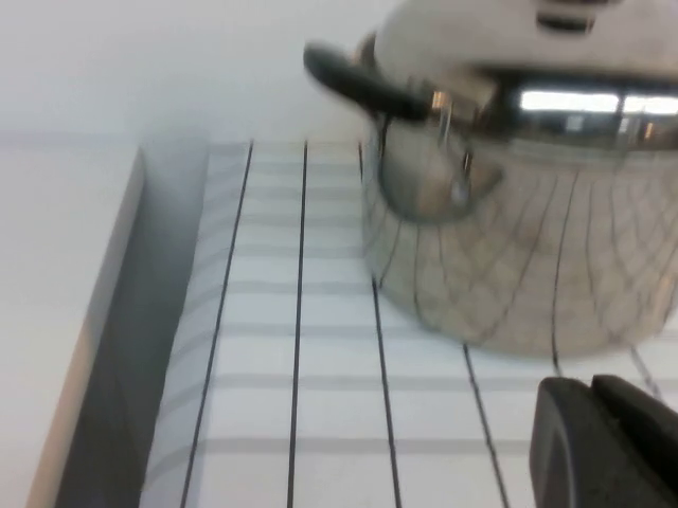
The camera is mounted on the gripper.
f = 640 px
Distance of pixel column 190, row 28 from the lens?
534 millimetres.
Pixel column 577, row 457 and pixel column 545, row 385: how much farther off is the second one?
26 millimetres.
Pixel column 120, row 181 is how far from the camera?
539 millimetres.
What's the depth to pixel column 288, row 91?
567 millimetres.
